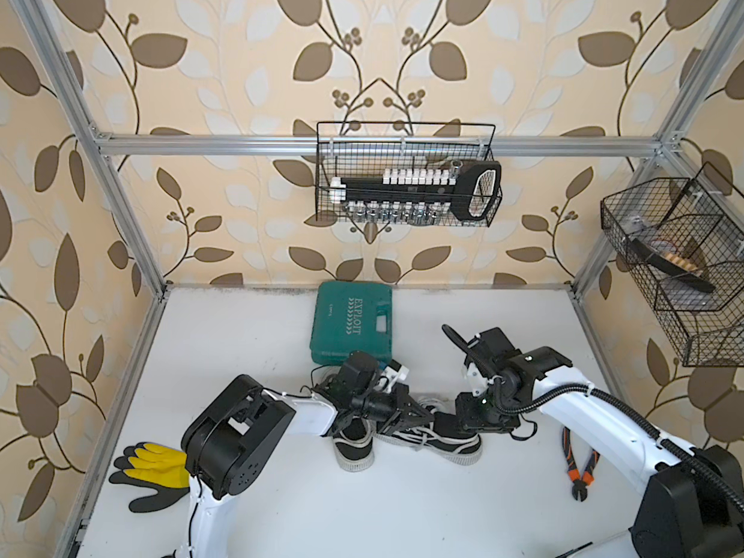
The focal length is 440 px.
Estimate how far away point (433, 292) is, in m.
1.224
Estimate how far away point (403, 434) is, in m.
0.900
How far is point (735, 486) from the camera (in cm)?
44.4
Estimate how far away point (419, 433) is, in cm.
87.0
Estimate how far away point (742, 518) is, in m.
0.449
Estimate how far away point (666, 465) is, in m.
0.450
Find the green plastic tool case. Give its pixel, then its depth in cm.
(351, 318), 109.2 cm
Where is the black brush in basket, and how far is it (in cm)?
(665, 255), 76.6 cm
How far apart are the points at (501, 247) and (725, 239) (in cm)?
47.9
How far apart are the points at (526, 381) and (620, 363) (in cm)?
69.1
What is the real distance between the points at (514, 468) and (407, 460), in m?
0.218
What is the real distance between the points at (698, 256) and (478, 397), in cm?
49.5
